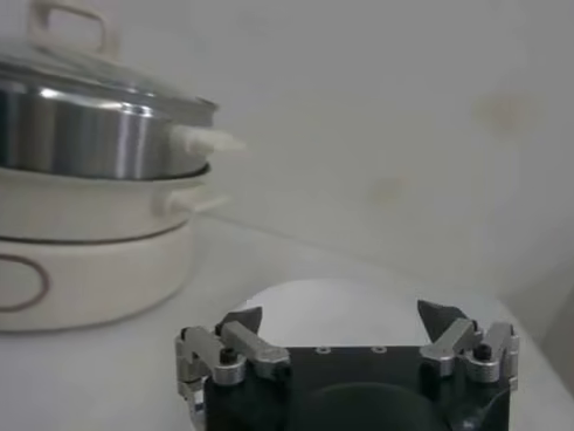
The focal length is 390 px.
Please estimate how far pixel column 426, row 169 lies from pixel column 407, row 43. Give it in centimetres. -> 21.2 centimeters
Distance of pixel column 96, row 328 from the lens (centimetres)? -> 38.5 centimeters
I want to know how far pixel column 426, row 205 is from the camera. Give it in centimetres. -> 67.8 centimeters
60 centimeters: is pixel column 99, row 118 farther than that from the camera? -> nope
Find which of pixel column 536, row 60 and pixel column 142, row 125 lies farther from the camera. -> pixel column 536, row 60
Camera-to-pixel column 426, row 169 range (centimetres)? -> 66.5 centimeters
